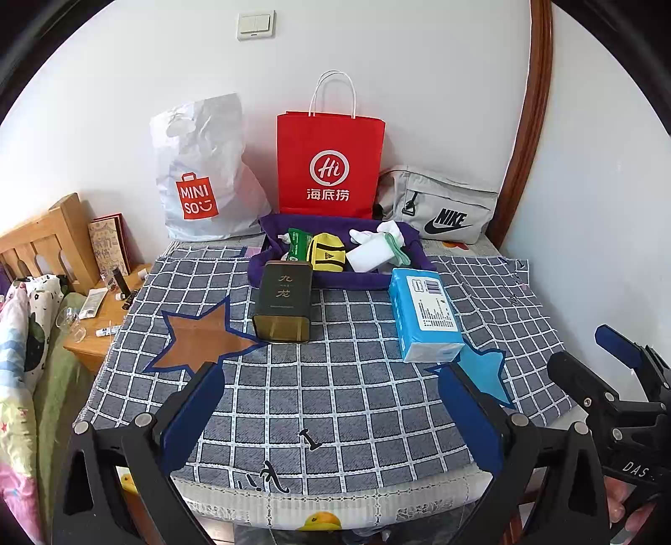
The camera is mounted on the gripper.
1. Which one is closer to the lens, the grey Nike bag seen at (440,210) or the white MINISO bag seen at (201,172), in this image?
It looks like the white MINISO bag is nearer.
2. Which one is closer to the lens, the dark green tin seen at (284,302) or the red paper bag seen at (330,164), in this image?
It looks like the dark green tin is nearer.
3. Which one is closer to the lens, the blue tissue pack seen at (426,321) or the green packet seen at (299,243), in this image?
It looks like the blue tissue pack is nearer.
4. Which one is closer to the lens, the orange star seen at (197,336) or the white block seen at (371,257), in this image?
It looks like the orange star is nearer.
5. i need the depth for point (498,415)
Its depth is about 6.7 cm.
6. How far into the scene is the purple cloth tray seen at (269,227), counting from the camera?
About 54.1 cm.
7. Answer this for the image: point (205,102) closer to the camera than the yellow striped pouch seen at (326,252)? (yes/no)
yes
